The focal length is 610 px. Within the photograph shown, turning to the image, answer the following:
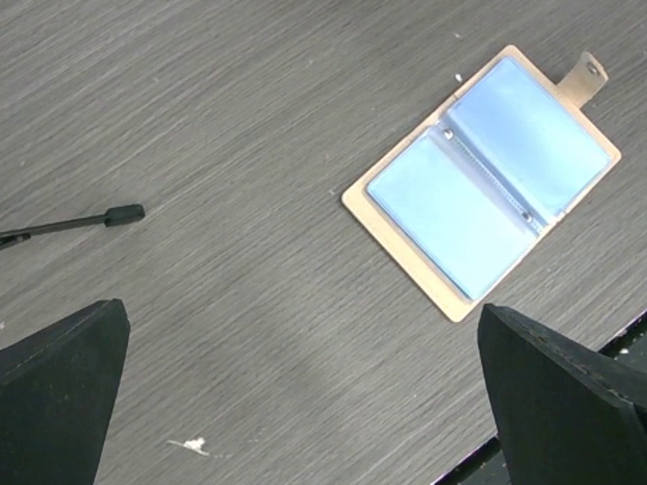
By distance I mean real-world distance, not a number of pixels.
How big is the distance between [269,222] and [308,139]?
57 millimetres

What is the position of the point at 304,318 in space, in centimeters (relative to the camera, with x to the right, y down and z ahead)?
(-1.1, 4.4, 35.7)

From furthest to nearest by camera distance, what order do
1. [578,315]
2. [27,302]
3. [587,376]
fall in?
1. [578,315]
2. [27,302]
3. [587,376]

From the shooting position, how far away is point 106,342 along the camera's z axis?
0.434 feet

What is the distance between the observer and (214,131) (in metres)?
0.368

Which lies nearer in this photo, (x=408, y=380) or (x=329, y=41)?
(x=408, y=380)

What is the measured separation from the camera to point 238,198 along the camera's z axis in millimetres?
363

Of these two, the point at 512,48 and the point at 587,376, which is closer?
the point at 587,376

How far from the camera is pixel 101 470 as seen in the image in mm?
331

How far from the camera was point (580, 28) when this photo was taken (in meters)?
0.409

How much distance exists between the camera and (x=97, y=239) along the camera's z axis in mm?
350

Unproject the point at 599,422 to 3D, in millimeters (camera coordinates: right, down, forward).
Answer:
(40, 26, 89)

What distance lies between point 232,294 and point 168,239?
5.0cm

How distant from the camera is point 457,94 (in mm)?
384

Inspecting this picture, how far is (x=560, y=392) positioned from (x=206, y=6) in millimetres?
347

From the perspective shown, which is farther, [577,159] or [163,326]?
[577,159]

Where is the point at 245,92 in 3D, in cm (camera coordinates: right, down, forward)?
(-4.8, -9.3, 37.4)

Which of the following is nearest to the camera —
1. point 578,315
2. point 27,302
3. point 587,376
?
point 587,376

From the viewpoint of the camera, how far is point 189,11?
1.239ft

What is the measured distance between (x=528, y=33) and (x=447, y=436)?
265 millimetres

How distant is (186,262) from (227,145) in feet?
0.245

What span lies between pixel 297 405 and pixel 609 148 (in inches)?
10.06

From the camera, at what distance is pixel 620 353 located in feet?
1.238
